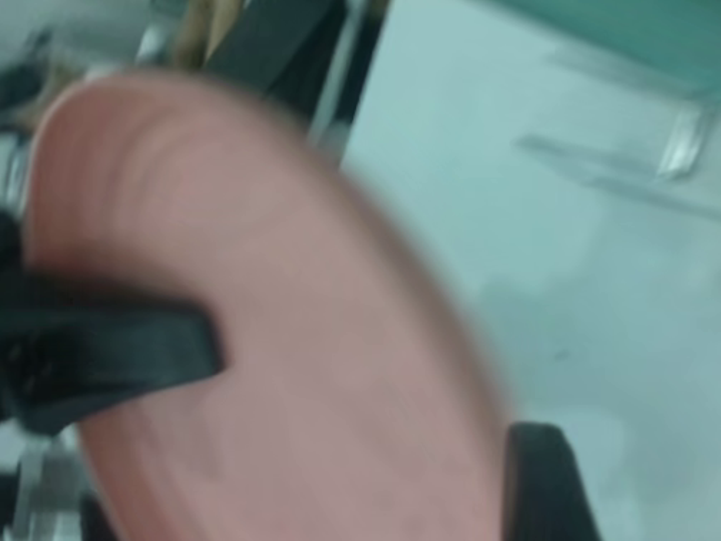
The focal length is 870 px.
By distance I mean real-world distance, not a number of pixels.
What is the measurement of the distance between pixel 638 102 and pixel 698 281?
0.105 m

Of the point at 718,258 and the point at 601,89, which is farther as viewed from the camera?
the point at 601,89

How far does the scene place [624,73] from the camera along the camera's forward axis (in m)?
0.453

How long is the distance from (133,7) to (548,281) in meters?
1.711

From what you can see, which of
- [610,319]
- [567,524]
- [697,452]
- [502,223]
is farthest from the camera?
[502,223]

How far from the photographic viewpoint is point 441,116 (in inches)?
25.32

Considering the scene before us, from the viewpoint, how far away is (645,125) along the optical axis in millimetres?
433

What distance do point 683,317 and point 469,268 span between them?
193 mm

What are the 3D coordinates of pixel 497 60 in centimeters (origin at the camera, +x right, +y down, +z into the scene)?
(9.1, -13.9, 57.8)

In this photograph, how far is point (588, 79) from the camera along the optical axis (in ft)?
1.581

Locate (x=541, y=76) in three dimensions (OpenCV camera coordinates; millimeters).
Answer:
(109, -117, 526)

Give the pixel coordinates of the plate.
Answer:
[273,375]

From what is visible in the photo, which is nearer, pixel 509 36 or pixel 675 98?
pixel 675 98

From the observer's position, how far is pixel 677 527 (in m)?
0.382

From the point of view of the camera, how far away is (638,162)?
43.4cm

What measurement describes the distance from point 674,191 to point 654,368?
0.084 meters

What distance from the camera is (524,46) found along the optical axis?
55.0 centimetres

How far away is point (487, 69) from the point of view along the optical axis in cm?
58.9
